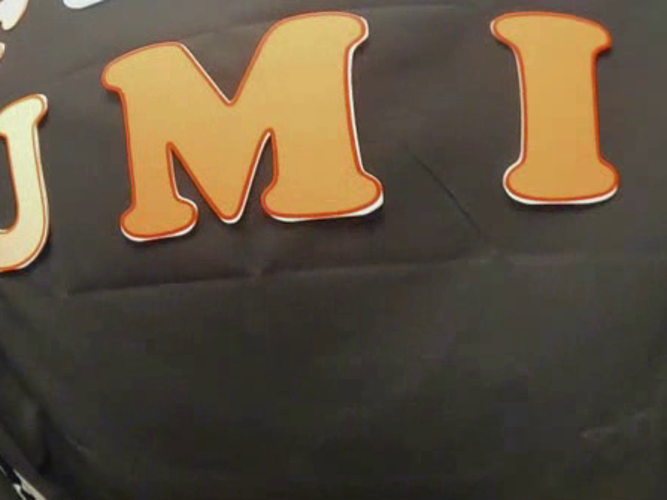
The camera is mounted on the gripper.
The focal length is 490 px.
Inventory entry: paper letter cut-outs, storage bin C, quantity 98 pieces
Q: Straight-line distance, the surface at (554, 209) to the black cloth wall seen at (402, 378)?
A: around 37.1 centimetres
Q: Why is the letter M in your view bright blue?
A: It isn't blue; it's orange
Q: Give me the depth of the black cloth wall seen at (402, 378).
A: around 72.2 centimetres
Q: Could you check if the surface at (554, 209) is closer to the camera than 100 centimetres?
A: yes
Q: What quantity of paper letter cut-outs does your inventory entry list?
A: The entry lists 98 pieces.
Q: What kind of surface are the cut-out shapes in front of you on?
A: A dark, creased sheet
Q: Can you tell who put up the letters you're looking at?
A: No, the photo can't show that
